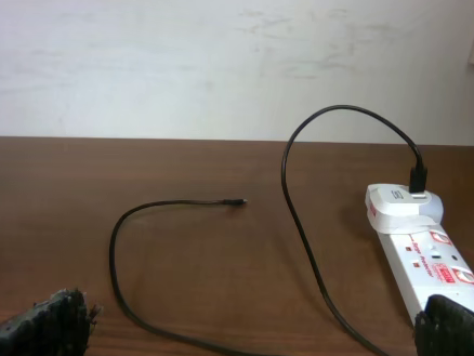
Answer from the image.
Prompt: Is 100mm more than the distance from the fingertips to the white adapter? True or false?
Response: false

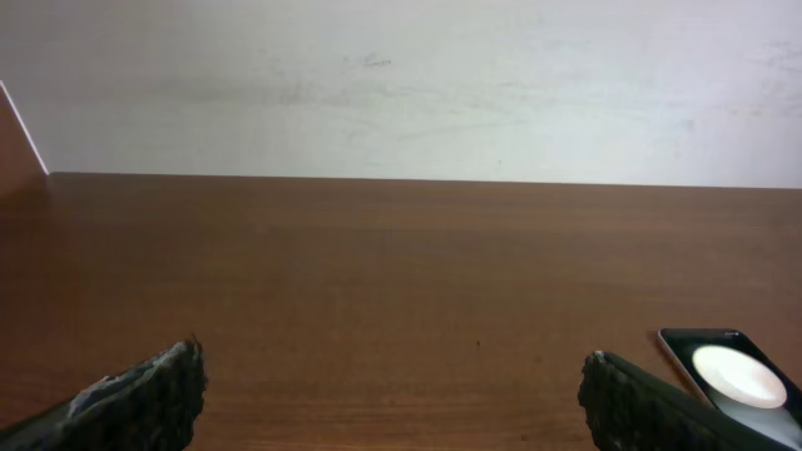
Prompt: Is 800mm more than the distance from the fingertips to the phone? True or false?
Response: true

